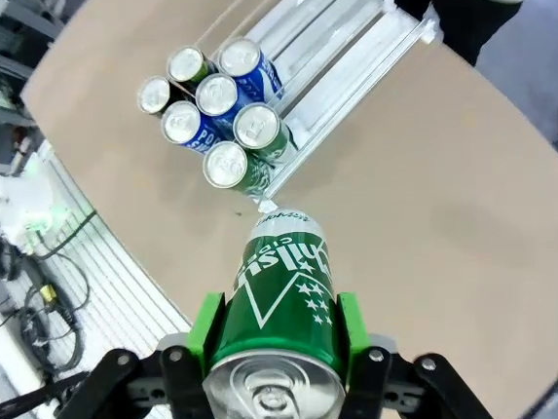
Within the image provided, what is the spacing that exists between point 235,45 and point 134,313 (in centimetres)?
60.1

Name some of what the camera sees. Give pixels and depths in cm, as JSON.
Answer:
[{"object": "green-and-white can", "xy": [283, 294], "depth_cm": 12.1}]

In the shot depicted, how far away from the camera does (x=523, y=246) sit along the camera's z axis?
1.392 ft

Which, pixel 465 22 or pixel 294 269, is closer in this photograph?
pixel 294 269

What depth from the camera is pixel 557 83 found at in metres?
1.163

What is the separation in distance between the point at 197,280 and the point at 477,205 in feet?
1.439

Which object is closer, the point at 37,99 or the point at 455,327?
the point at 455,327

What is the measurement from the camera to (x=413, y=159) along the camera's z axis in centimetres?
46.7

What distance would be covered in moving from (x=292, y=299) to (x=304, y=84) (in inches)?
17.30

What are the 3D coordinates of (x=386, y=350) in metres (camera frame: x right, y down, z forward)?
(0.034, 0.045, 0.102)

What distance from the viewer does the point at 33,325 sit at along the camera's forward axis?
2.505 ft

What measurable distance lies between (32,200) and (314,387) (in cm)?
86.1

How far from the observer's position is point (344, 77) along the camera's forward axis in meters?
0.486

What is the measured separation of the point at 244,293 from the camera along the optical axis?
0.128 metres

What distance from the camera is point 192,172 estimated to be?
0.543m

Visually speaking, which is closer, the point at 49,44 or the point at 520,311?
the point at 520,311

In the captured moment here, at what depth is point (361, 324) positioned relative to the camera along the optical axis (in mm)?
118

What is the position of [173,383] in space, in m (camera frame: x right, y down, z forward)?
(-0.030, 0.049, 0.088)
